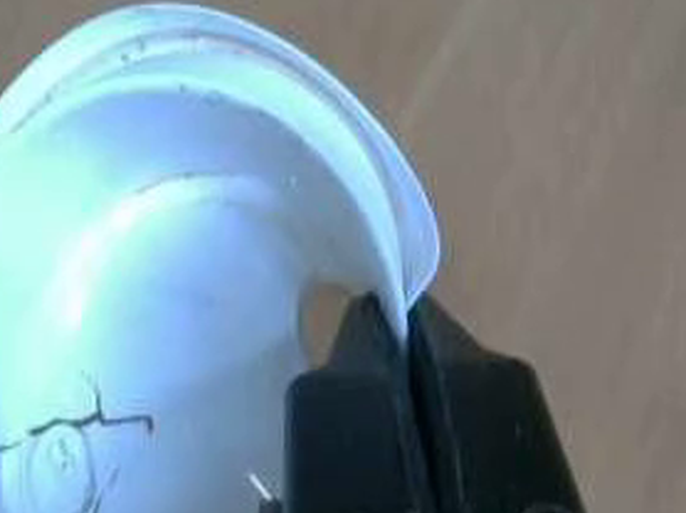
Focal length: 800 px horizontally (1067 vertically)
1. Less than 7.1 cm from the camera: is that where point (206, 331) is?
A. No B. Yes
A
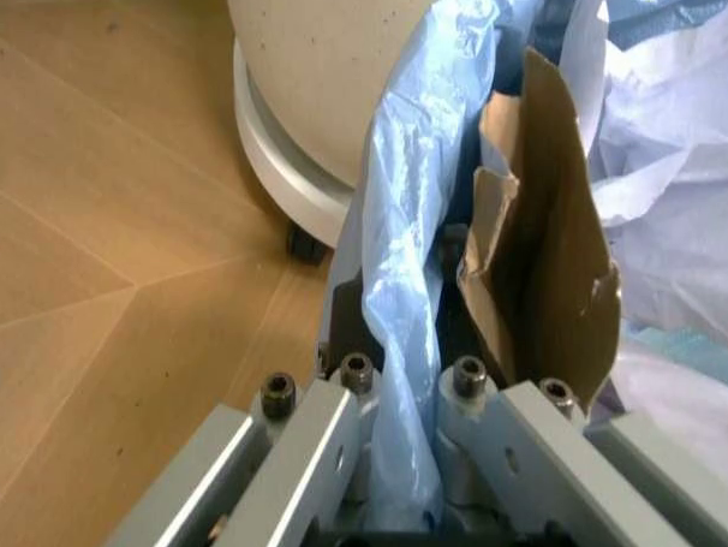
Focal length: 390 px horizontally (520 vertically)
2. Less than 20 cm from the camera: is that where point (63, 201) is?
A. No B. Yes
A
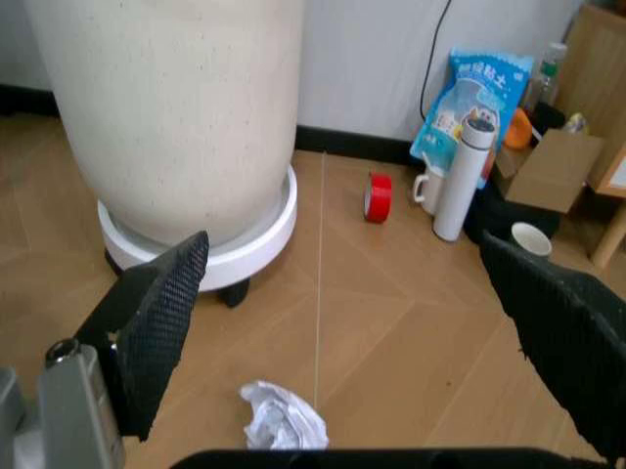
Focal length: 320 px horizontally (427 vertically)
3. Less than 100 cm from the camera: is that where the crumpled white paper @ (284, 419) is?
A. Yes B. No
A
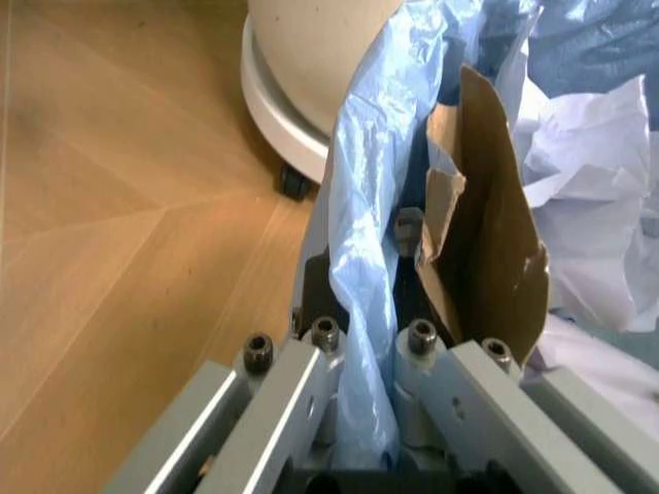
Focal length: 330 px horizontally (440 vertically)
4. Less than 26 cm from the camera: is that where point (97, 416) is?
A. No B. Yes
A
